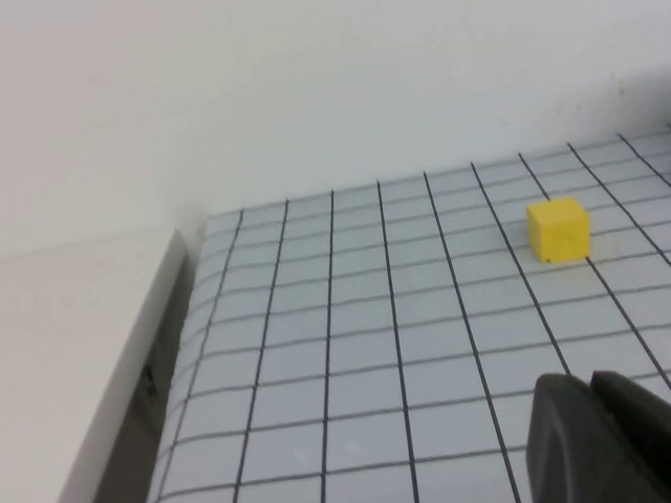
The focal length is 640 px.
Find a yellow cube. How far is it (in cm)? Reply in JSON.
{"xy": [558, 222], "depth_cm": 45.2}
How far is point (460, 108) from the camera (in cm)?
62.6
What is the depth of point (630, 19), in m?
0.59
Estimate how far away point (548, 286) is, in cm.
44.6
